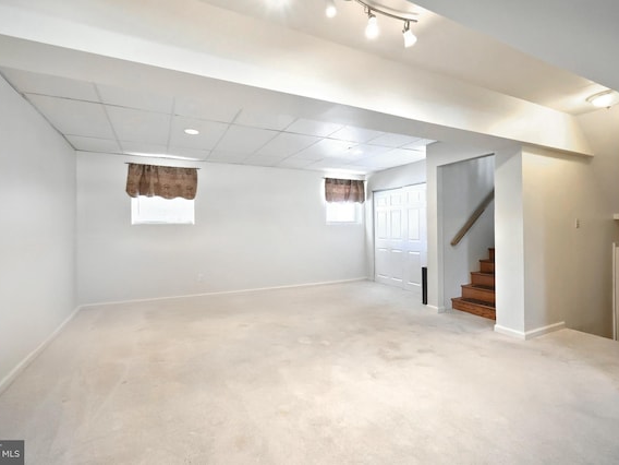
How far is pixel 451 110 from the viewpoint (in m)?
2.43

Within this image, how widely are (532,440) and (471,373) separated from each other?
74 centimetres

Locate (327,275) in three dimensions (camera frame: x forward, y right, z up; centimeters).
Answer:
(619, 37, -92)

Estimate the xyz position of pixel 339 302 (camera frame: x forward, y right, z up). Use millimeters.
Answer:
(4622, 469, -1124)

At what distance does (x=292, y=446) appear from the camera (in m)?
1.55

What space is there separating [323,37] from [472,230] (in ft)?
12.4

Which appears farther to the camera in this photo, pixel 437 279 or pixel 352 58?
pixel 437 279

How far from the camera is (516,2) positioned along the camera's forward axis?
1.22 metres

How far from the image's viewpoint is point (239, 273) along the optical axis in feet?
17.5

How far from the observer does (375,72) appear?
82.8 inches

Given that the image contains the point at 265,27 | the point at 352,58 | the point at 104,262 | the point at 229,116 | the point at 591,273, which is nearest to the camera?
the point at 265,27

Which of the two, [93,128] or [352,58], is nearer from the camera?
[352,58]

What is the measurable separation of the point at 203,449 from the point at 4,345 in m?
1.89

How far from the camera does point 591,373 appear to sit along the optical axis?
7.88ft

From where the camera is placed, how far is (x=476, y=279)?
4.43 m

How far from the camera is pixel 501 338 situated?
10.3ft

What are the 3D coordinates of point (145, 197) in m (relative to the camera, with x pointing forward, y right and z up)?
(4.65, -2.73, 0.59)

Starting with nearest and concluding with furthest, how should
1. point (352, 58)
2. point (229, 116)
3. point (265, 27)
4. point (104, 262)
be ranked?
1. point (265, 27)
2. point (352, 58)
3. point (229, 116)
4. point (104, 262)

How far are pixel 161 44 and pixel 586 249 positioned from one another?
4.74 meters

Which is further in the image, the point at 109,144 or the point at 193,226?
the point at 193,226

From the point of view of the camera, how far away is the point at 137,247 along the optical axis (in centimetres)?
459

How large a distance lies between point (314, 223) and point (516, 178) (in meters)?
3.61

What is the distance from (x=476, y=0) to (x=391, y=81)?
101 cm
